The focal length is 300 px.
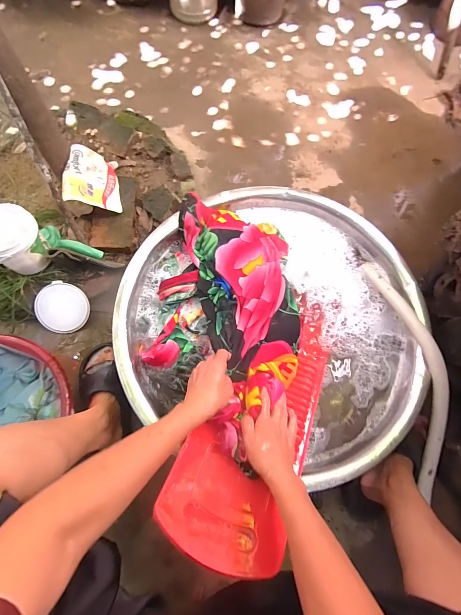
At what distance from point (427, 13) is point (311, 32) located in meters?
0.44

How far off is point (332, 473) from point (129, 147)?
3.248 ft

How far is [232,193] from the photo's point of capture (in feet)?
2.35

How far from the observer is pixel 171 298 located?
0.65 metres

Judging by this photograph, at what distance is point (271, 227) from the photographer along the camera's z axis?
72.9cm

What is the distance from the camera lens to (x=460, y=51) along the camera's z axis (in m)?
1.13

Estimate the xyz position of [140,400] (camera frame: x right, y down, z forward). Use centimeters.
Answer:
(-16.9, 17.5, 57.1)

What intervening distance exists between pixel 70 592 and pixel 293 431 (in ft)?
1.18

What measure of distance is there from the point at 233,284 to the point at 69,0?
1406 mm

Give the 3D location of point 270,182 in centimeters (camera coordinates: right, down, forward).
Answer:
(12.5, -39.5, 96.4)

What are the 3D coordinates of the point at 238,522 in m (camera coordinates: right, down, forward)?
(0.012, 0.322, 0.454)

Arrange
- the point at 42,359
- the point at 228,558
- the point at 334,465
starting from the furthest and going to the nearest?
1. the point at 42,359
2. the point at 334,465
3. the point at 228,558

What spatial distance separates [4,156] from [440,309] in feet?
4.32

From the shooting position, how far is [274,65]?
111.2cm

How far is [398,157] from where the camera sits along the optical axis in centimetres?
100.8

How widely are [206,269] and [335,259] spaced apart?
12.39 inches

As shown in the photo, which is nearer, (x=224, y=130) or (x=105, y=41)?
(x=224, y=130)

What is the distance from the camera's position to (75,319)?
0.76 m

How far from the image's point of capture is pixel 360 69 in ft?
3.65

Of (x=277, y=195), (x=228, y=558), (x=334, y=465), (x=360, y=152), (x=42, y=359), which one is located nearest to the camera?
(x=228, y=558)

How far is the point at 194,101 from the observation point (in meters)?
1.06

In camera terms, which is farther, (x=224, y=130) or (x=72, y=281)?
(x=224, y=130)

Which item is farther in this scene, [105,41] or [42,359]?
[105,41]
